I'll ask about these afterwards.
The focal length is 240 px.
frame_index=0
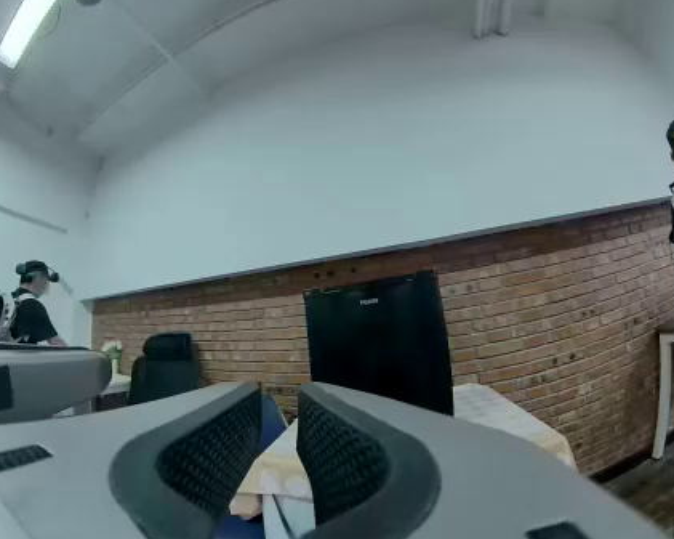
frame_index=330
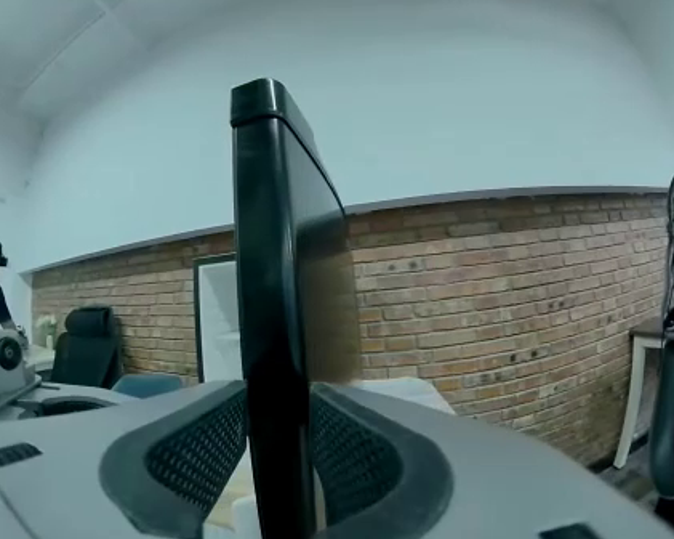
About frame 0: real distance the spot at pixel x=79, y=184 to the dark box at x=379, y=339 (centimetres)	332
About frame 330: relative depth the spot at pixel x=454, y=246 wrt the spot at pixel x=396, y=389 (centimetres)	13
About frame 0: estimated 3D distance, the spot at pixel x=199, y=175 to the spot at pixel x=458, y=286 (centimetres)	175
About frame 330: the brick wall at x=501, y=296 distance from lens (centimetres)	95
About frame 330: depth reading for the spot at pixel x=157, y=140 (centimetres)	101
